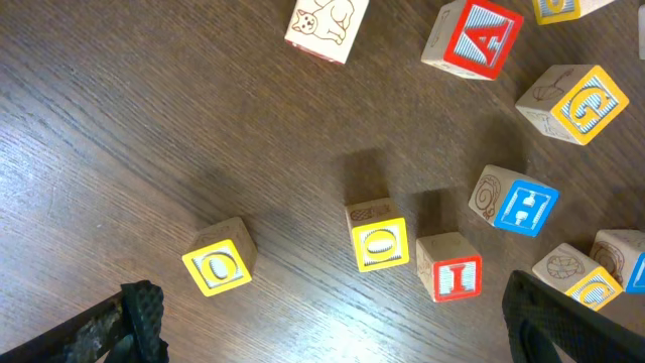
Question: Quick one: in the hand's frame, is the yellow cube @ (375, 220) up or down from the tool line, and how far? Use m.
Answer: It's 0.028 m down in the gripper's frame.

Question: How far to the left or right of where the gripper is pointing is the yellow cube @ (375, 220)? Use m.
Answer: I'd say 0.031 m to the right.

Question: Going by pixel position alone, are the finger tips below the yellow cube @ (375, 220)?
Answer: Yes.

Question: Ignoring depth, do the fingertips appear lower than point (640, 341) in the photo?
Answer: No.

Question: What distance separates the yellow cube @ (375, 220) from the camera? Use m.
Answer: Depth: 0.185 m.

